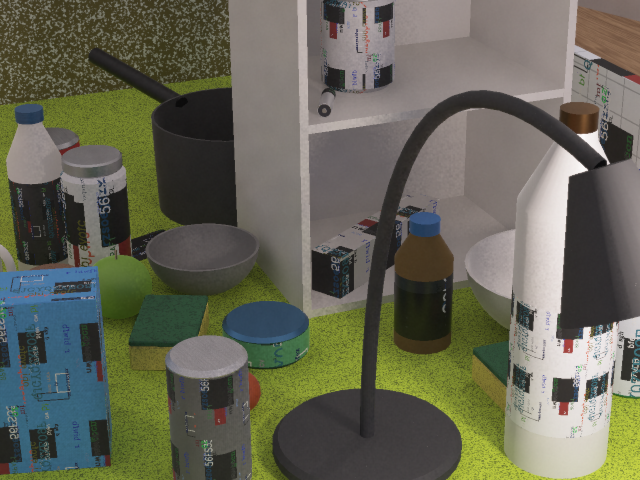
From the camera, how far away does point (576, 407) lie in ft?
3.599

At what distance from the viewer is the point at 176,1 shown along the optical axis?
206.2cm

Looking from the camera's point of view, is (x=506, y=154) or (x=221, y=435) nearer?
(x=221, y=435)

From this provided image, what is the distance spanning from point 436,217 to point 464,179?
1.218ft

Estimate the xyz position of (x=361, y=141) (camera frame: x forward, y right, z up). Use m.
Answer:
(1.578, 0.049, 0.115)

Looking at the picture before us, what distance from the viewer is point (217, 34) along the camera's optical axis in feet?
6.915

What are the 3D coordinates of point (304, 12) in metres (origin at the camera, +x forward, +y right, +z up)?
(1.256, -0.014, 0.212)

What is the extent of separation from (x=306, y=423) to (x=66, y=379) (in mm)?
212

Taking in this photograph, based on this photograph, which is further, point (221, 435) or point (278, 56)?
point (278, 56)

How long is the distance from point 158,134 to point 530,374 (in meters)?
0.654

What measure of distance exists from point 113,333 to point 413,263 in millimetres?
318

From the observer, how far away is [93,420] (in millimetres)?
1128

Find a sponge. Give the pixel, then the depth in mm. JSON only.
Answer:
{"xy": [165, 328], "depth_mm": 1304}

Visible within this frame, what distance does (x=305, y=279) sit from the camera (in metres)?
1.370

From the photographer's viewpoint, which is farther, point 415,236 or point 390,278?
point 390,278

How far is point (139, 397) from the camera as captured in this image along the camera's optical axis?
49.28 inches

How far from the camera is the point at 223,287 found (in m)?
1.415

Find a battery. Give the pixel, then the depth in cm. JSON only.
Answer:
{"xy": [326, 102], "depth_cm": 132.2}

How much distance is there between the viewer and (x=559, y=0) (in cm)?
137.8
